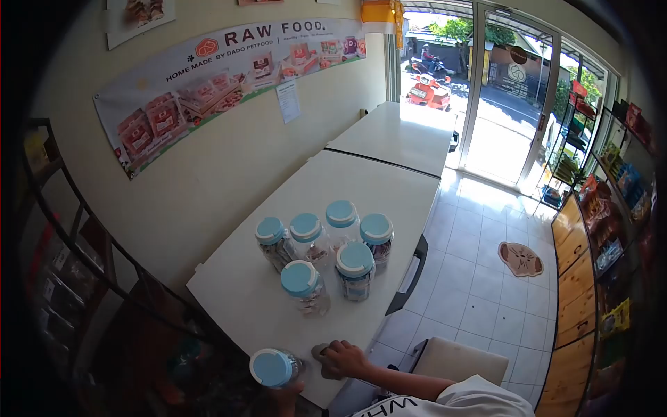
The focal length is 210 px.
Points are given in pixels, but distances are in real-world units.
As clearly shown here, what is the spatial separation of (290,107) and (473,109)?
1903mm

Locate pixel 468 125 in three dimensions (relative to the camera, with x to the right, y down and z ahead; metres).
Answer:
(1.411, -0.938, 1.958)

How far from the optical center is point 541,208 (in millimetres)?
1857

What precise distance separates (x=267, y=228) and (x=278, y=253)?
0.08m

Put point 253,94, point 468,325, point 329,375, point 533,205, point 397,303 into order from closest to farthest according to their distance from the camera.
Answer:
point 329,375 < point 397,303 < point 253,94 < point 468,325 < point 533,205

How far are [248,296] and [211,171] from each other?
0.57m

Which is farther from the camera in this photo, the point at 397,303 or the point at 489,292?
the point at 489,292

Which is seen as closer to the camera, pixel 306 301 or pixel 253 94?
pixel 306 301

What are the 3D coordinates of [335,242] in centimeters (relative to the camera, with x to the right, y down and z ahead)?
(-2.5, 11.3, 71.2)

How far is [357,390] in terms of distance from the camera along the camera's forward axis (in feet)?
3.21

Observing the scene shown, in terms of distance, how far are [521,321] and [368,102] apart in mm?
2660

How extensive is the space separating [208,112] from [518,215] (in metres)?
3.04

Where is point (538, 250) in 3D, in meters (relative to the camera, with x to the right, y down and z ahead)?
(1.961, 0.408, 1.417)

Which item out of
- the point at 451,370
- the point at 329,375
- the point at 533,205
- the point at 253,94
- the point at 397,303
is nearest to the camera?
the point at 329,375

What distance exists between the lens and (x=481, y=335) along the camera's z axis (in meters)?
1.09

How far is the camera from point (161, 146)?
0.58 meters

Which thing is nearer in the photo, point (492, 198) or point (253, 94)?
point (253, 94)

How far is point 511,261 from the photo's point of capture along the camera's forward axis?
55.22 inches

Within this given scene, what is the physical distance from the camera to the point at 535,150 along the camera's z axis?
164.8 cm

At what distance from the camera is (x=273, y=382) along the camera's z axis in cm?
30.5

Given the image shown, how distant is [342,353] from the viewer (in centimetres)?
45.9

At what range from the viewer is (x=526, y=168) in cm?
181.4

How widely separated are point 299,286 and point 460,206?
2058mm
